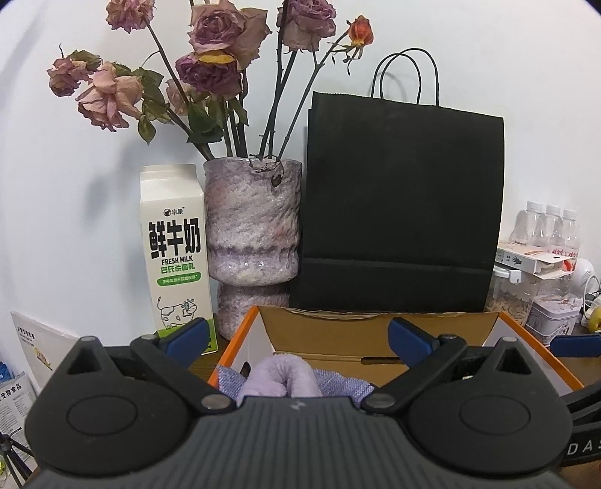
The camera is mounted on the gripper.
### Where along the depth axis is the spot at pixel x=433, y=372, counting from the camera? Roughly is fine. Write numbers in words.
Sixty-nine millimetres.

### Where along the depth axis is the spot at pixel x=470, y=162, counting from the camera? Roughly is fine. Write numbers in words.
Two hundred seventy-seven millimetres.

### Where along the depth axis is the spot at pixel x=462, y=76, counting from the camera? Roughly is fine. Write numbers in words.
Three hundred forty-seven millimetres.

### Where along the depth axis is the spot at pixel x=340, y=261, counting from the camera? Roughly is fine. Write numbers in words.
Three hundred twenty-four millimetres.

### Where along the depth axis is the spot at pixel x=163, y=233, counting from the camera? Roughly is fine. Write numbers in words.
Two hundred seventy-two millimetres.

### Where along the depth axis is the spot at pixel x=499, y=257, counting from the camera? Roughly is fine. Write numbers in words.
Three hundred thirty-four millimetres.

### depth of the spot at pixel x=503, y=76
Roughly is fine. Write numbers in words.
Three hundred thirty-four millimetres.

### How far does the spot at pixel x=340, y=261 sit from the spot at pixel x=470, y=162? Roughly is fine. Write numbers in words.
Two hundred one millimetres.

